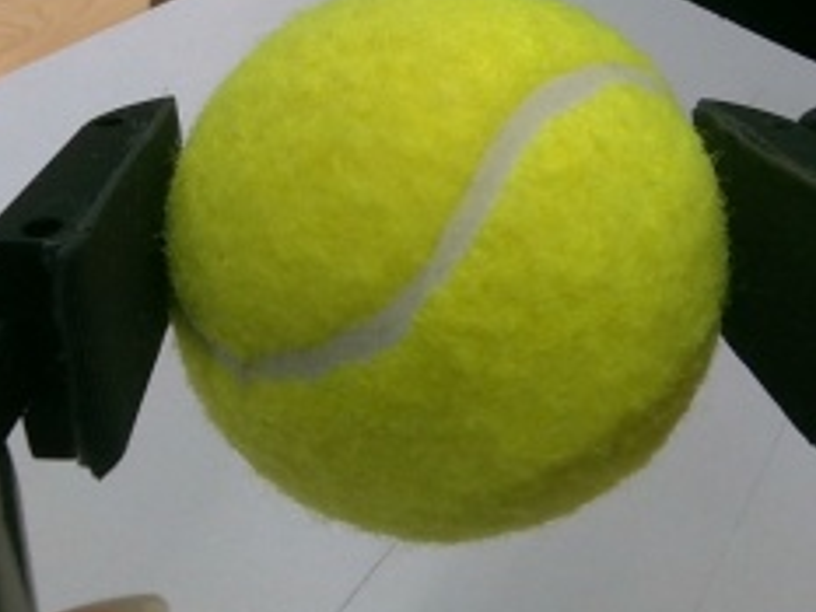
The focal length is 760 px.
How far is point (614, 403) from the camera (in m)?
0.079
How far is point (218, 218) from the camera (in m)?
0.085
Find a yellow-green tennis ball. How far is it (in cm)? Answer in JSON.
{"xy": [450, 222], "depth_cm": 7.4}
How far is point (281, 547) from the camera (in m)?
0.256
